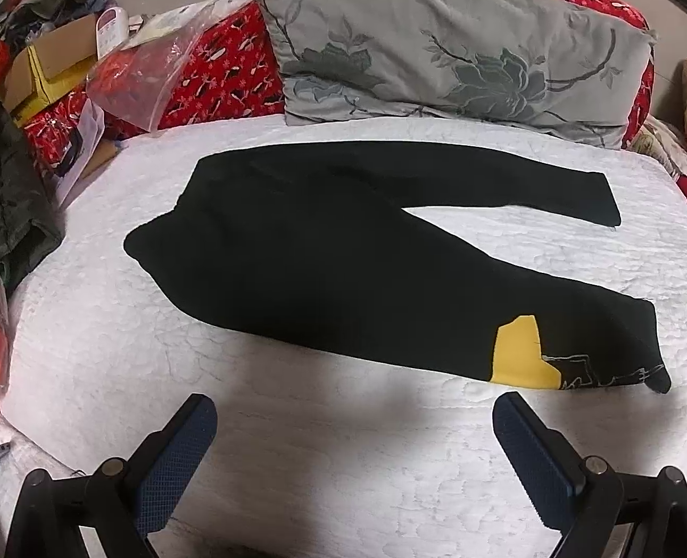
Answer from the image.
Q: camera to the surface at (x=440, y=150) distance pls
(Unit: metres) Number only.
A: 0.370
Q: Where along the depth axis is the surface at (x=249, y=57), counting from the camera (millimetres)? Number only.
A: 502
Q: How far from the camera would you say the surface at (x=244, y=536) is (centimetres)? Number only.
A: 16.9
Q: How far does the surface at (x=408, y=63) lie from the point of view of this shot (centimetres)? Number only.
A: 41.1
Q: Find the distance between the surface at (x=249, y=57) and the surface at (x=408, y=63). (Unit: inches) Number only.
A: 11.9
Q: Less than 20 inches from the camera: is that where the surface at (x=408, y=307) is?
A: Yes.
